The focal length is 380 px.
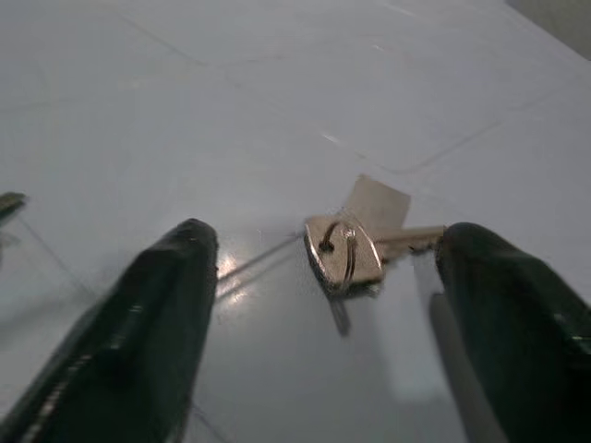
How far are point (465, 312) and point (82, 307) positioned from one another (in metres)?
0.095

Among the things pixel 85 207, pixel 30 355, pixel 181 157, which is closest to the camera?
pixel 30 355

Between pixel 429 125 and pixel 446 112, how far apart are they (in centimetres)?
2.3

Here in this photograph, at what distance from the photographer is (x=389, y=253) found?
0.120 metres

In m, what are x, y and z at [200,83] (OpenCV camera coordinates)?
(-0.047, -0.067, 0.186)

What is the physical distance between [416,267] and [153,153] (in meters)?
0.103

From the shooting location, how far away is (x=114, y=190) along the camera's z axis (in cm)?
12.5

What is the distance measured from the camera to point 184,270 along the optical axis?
3.00 inches

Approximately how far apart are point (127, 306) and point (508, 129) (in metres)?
0.214

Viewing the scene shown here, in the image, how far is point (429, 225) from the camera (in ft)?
0.448

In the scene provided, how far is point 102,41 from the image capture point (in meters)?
0.201

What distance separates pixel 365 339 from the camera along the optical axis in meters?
0.101

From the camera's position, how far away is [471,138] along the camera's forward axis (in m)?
0.191

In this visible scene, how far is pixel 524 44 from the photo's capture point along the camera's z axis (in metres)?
0.336

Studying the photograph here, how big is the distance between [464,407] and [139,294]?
8.1 cm

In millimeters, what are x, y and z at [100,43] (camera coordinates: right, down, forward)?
(-103, -92, 198)

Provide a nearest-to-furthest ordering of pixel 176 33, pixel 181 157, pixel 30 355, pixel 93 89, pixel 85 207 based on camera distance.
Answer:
1. pixel 30 355
2. pixel 85 207
3. pixel 181 157
4. pixel 93 89
5. pixel 176 33

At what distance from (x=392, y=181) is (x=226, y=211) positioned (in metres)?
0.070

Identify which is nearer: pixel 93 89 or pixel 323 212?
pixel 323 212

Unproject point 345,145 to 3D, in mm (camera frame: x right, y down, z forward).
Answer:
(23, -32, 167)

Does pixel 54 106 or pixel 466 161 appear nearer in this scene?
pixel 54 106

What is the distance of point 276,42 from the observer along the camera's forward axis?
23.8 centimetres

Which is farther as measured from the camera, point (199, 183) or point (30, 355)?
point (199, 183)
